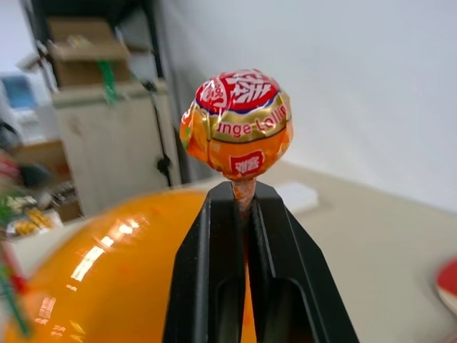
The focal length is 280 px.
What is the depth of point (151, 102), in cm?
97.0
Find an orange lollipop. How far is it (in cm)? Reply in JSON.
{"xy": [235, 123], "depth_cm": 6.8}
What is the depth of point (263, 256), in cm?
6.3
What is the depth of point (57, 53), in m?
0.849
